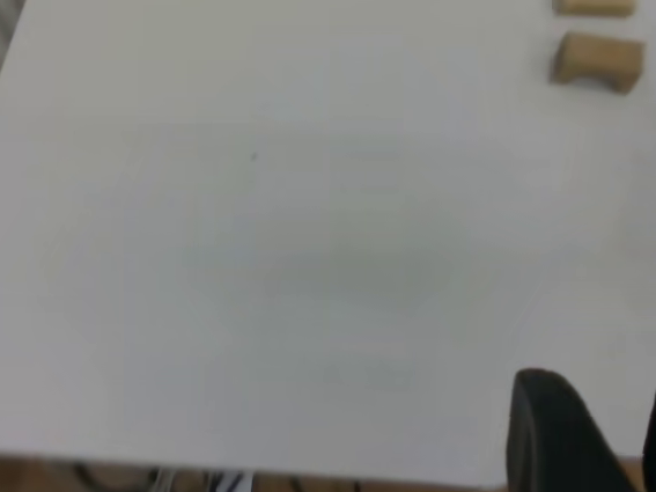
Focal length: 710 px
If you measured from the camera, would point (531,354) or point (515,140) be closer?
Answer: Point (531,354) is in front.
camera distance: point (68,87) less than point (253,287)?
Answer: no
dist point (281,193) to point (68,87), in cm?
Answer: 20.1 cm
Give me the range from the camera to point (281,193). Report lengths in cm.
Answer: Approximately 53.3 cm.
If I drew a straight line from point (515,140) to point (253,287), how long would it be, in cm?
Answer: ~23.1 cm
how about point (477,94), is it farther than 37 cm from the camera
Answer: yes
How far is point (219,74) from where the picture was taken, in cm?
Answer: About 58.3 cm from the camera.
